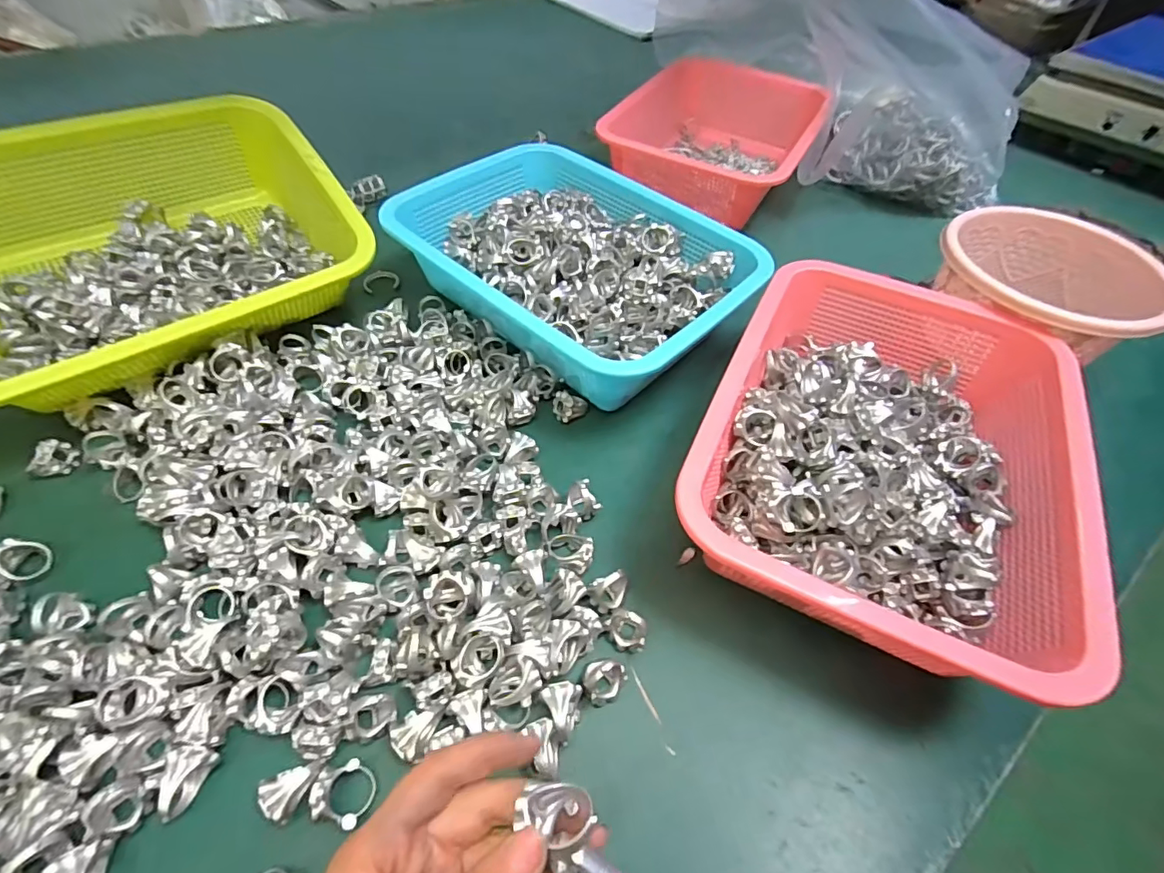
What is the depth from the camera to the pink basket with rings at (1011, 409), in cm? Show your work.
Edge pixels: (680, 467), (1122, 666)
Real span across the line of sight ≈ 30.1 cm
Span in pixels = √((1122 - 680)² + (666 - 467)²) = 485 px
Focal length ≈ 530 px
Distance = focal length × real span / span in pixels = 530 × 30.1 / 485 = 32.9 cm
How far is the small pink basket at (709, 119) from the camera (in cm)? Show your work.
Edge pixels: (626, 96), (791, 176)
Real span across the line of sight ≈ 19.6 cm
Span in pixels = √((791 - 626)² + (176 - 96)²) = 183 px
Distance = focal length × real span / span in pixels = 530 × 19.6 / 183 = 56.8 cm
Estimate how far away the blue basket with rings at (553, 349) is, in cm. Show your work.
Edge pixels: (431, 177), (681, 357)
Real span across the line of sight ≈ 24.9 cm
Span in pixels = √((681 - 431)² + (357 - 177)²) = 308 px
Distance = focal length × real span / span in pixels = 530 × 24.9 / 308 = 42.8 cm
